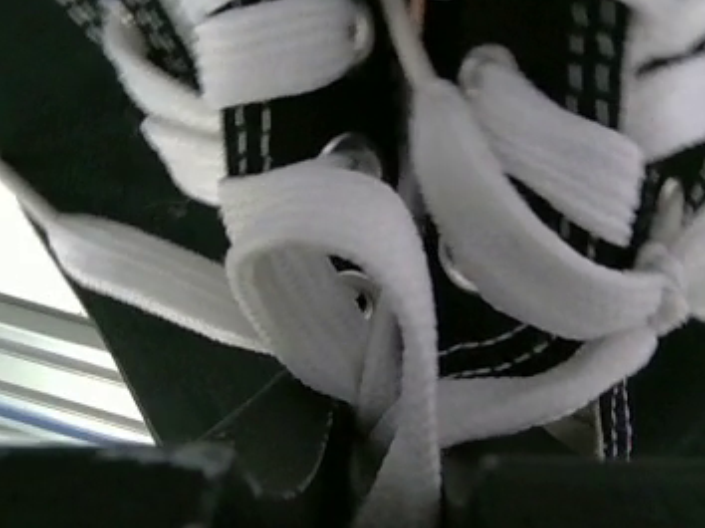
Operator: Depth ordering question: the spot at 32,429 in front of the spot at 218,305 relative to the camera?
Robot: No.
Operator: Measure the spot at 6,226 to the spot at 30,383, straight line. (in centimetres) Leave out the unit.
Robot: 9.0
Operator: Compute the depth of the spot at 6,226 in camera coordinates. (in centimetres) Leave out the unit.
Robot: 27.5
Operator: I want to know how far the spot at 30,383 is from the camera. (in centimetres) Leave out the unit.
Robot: 33.8
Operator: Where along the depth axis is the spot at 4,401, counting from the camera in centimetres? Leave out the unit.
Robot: 35.2
